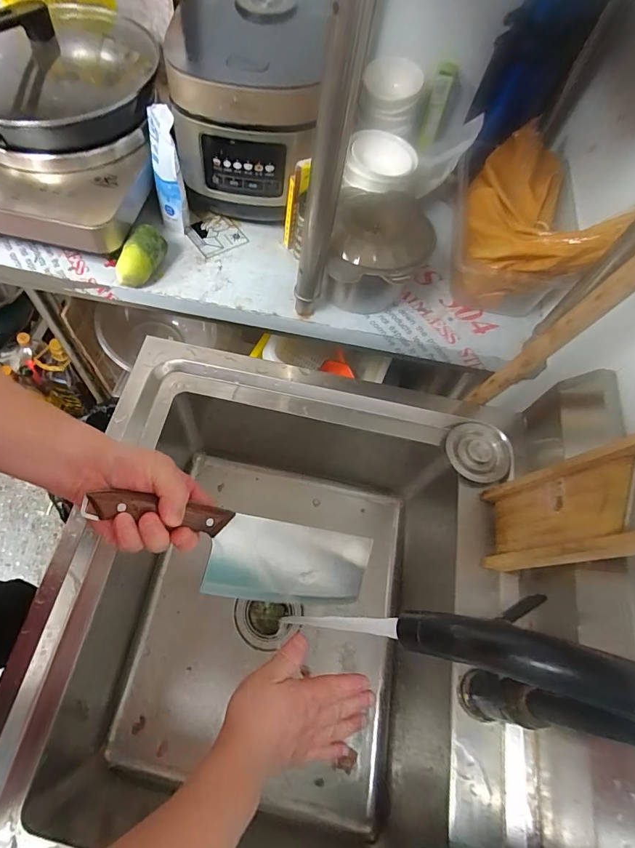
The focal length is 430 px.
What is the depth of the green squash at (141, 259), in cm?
67.9
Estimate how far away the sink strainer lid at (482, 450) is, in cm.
57.6
